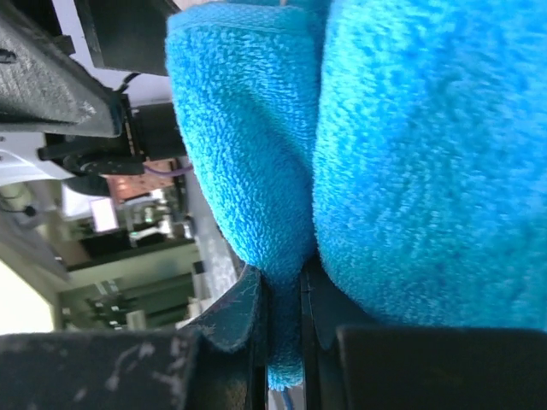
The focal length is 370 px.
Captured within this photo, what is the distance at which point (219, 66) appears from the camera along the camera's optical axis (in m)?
0.102

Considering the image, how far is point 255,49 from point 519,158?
0.069m

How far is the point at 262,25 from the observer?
0.097 metres

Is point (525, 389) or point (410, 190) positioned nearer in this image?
point (525, 389)

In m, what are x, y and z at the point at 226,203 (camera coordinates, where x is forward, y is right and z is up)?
(0.116, -0.014, 0.000)

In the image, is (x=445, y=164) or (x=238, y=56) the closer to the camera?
(x=445, y=164)

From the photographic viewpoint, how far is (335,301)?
0.090 m

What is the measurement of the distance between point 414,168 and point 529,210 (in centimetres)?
2.4

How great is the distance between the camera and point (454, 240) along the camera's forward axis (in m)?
0.075

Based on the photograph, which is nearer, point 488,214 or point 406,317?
point 488,214

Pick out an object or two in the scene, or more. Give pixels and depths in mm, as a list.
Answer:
- blue cloth (418, 162): 77 mm

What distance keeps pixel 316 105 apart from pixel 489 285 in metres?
0.063

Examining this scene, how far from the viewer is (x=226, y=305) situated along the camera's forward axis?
0.091m

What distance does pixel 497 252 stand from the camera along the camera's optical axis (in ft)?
0.222

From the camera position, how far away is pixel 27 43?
0.377 ft

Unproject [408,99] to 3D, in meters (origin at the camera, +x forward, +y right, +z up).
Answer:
(0.075, 0.028, 0.022)

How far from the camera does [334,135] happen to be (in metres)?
0.095

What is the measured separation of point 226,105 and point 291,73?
0.80 inches
